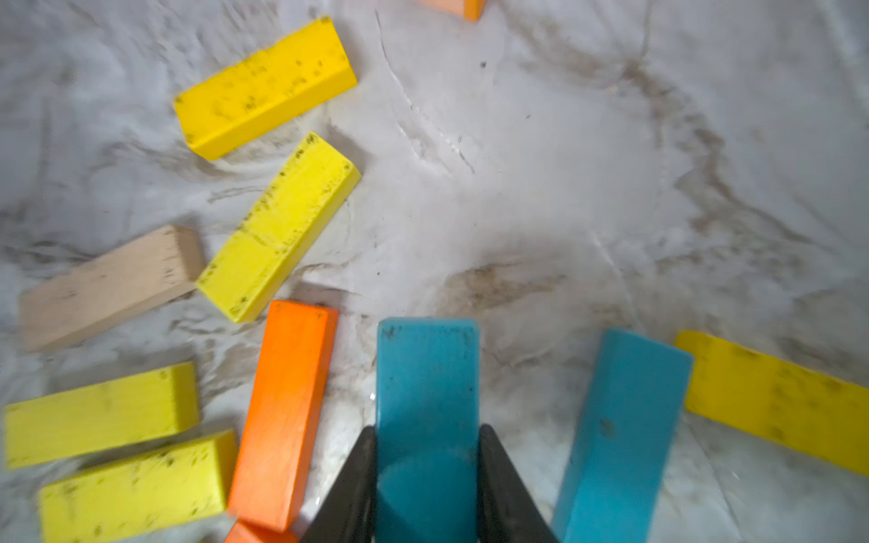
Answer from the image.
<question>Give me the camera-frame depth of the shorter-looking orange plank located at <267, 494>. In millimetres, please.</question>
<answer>Estimated at 133 millimetres.</answer>
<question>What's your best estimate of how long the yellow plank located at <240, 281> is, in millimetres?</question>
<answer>close to 88 millimetres</answer>
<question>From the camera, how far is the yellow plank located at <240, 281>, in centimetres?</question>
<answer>About 14.3 centimetres from the camera.</answer>
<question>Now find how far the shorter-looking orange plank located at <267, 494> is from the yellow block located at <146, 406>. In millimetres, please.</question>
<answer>Estimated: 69 millimetres.</answer>
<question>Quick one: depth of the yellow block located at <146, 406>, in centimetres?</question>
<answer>Its depth is about 14.0 centimetres.</answer>
